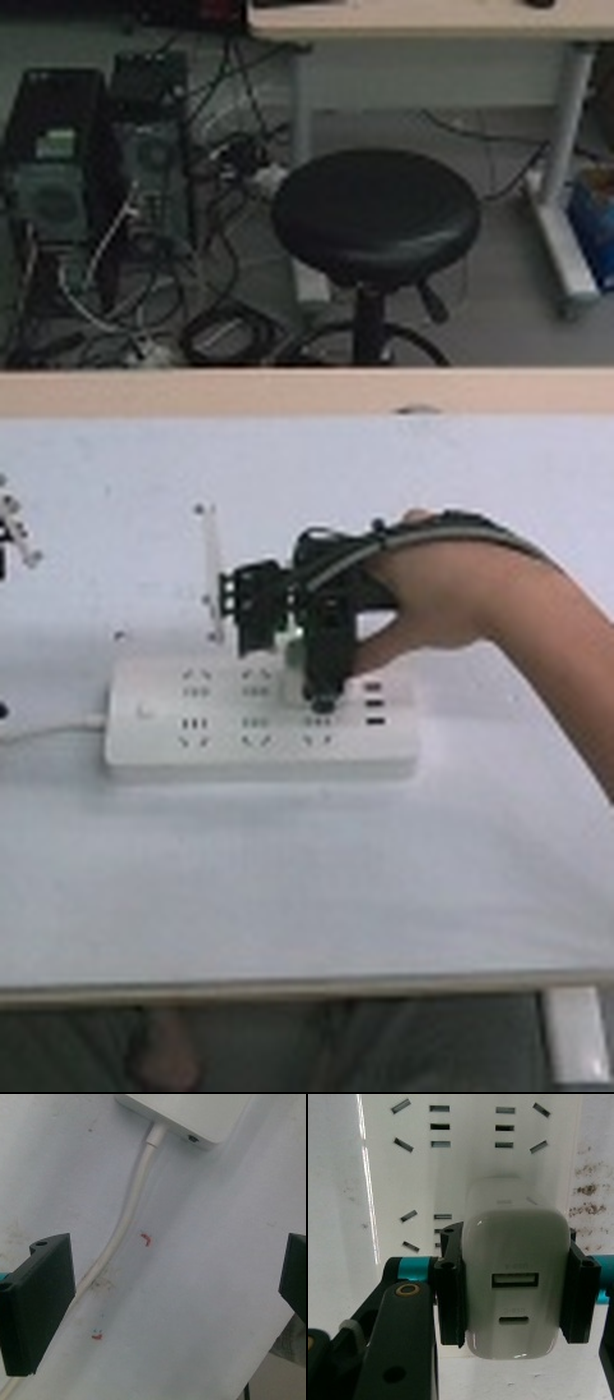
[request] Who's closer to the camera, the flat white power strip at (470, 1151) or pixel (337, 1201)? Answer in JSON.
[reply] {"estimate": "flat white power strip at (470, 1151)"}
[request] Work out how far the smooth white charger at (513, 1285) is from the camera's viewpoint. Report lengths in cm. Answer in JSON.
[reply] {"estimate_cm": 8.5}
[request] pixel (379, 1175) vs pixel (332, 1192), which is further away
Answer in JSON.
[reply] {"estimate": "pixel (332, 1192)"}
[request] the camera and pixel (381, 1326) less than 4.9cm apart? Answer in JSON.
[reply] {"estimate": false}
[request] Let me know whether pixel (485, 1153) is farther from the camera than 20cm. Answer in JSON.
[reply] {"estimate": false}
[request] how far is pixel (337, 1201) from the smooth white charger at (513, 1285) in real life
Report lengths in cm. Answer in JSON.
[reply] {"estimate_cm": 10.5}
